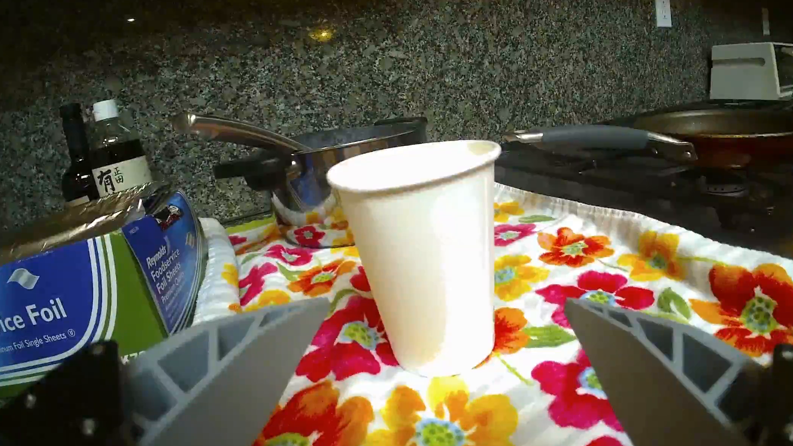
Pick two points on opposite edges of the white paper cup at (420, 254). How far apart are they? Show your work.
Physical span ≈ 12.4 cm
Endpoints: (412, 145), (430, 375)
Span in the image = sqrt((430 - 412)^2 + (375 - 145)^2) = 231 px
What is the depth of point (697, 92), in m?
1.063
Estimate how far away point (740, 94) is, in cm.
99.7
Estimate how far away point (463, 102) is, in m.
0.702
